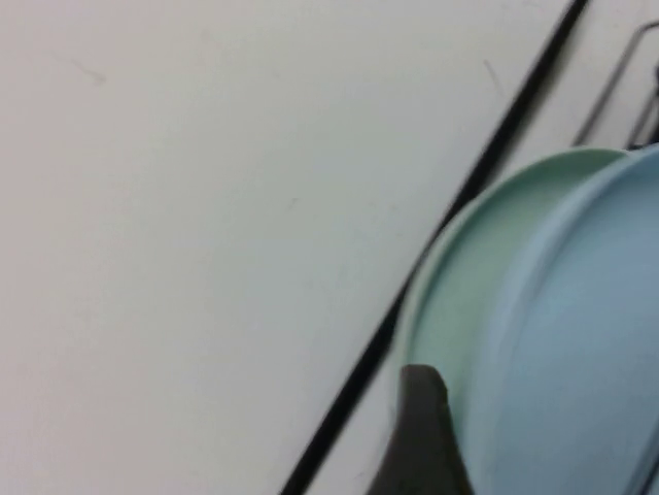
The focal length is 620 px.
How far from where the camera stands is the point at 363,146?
0.361m

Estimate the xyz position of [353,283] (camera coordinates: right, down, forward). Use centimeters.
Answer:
(1.6, 1.6, 36.3)

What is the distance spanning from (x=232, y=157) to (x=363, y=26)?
11.0 centimetres

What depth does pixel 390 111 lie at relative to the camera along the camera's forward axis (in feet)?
1.203

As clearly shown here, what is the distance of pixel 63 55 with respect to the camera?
0.926ft

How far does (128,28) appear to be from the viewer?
29.5cm

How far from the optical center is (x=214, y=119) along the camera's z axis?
318 mm

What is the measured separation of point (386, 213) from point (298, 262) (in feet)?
0.204

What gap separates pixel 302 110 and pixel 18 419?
20.9cm

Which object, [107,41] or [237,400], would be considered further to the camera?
[237,400]

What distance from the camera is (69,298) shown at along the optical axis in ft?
0.981

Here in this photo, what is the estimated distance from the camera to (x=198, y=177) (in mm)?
319

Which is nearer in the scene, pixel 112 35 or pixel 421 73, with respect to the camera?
pixel 112 35

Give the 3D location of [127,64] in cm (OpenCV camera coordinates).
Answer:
(-9.4, -9.1, 29.6)

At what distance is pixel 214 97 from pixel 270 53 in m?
0.040

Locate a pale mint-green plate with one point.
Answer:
(453, 278)

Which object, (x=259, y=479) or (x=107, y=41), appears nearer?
(x=107, y=41)

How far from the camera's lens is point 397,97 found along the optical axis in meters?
0.368
